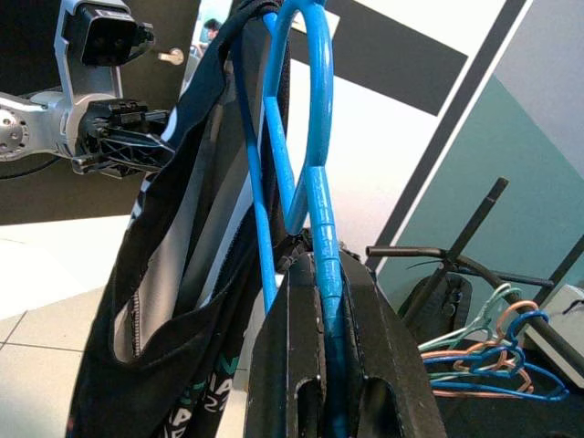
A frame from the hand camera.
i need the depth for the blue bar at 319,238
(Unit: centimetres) Maybe 8.4 centimetres.
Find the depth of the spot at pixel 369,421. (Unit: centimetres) Depth: 6.3 centimetres.
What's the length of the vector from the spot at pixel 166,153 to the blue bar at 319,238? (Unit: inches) I get 8.9 inches.
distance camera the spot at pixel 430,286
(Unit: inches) Estimated at 26.8 inches.
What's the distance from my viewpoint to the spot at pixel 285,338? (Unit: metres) Roughly 0.068 metres from the viewpoint.
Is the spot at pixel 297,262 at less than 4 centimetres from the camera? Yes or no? No
